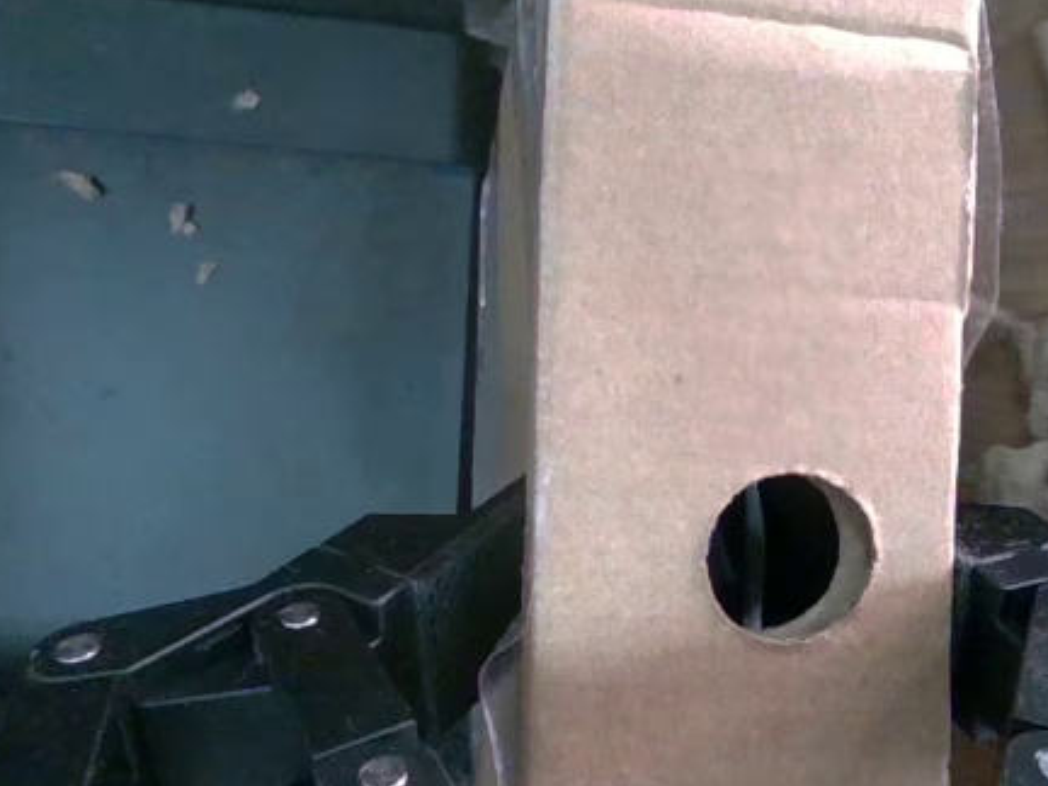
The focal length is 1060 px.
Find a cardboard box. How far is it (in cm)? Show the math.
Location: (745, 129)
Opposite edges: (535, 374), (957, 390)
Apparent span = sqrt((957 - 535)^2 + (390 - 374)^2) = 422 px
Physical span ≈ 4.9 cm
Distance from the camera = focal length * physical span / apparent span = 1060 * 4.9 / 422 = 12.3 cm
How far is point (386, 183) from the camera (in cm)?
33.5
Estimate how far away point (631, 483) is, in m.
0.120
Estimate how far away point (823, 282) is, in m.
0.122
